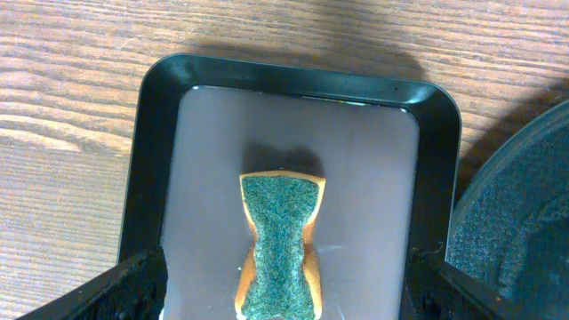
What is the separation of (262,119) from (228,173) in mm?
46

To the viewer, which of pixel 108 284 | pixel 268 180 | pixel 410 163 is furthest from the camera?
pixel 410 163

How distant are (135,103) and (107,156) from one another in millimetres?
44

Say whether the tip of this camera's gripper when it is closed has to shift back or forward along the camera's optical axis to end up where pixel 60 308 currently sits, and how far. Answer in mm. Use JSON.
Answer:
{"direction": "back", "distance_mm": 38}

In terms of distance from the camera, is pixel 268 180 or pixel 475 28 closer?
pixel 268 180

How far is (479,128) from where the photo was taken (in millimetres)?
204

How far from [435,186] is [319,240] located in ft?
0.274

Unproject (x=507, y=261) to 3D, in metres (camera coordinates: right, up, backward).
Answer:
(0.153, -0.071, -0.199)

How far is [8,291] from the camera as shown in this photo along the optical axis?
8.17 inches

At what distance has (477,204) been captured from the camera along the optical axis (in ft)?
0.655

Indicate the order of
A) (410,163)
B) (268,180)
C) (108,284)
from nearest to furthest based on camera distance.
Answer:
(108,284)
(268,180)
(410,163)

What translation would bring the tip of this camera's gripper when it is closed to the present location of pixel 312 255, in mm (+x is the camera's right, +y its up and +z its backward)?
(17, -28, -91)

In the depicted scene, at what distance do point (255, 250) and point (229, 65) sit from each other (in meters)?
0.114

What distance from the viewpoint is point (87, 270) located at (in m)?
0.207

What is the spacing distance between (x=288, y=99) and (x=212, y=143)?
63 millimetres

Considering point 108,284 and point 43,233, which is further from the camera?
point 43,233

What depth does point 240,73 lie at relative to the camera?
18.9 centimetres

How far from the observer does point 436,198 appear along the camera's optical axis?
0.582ft

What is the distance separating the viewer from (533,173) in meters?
0.198

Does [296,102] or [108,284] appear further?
[296,102]

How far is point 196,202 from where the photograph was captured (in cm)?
20.4

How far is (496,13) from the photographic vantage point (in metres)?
0.207

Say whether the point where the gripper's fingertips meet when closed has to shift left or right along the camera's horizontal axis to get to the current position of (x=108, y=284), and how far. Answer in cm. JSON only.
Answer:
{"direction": "left", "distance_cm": 4.1}

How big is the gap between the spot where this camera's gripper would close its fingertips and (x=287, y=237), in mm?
75

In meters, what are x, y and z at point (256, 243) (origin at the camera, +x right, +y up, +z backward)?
(-0.018, -0.050, -0.173)

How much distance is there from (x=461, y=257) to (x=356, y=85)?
140 millimetres

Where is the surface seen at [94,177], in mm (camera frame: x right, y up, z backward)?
(-141, -12, -209)
